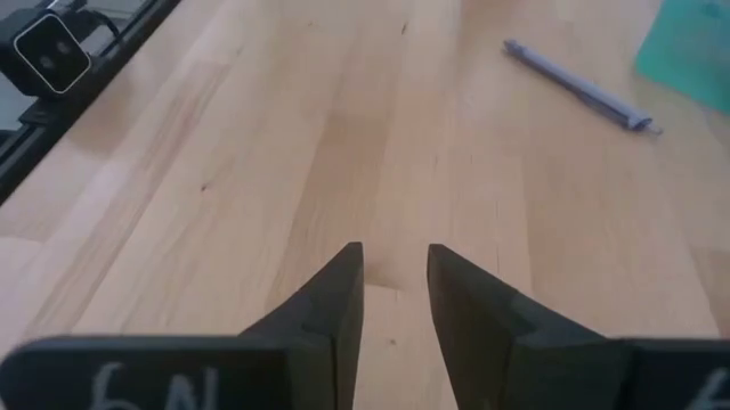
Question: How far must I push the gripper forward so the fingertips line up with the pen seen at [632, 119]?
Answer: about 178 mm

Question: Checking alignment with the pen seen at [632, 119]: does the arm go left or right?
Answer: right

